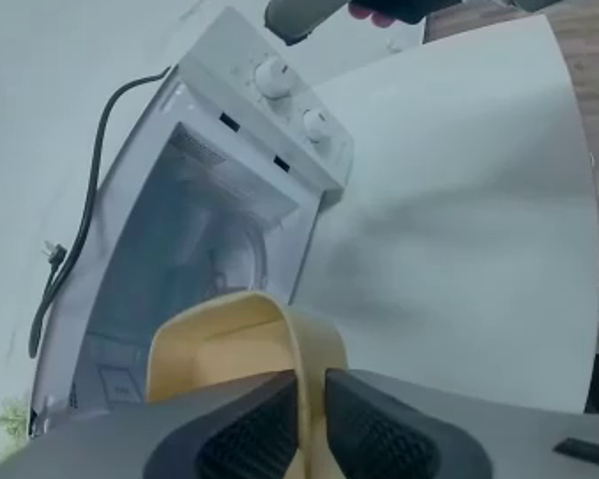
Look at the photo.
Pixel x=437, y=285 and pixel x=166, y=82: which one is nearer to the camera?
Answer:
pixel x=166, y=82
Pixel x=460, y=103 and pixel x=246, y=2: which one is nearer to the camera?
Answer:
pixel x=460, y=103
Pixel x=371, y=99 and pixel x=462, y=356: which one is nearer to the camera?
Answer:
pixel x=462, y=356
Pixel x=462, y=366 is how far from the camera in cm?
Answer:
20.7
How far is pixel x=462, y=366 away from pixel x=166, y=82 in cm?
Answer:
37.9
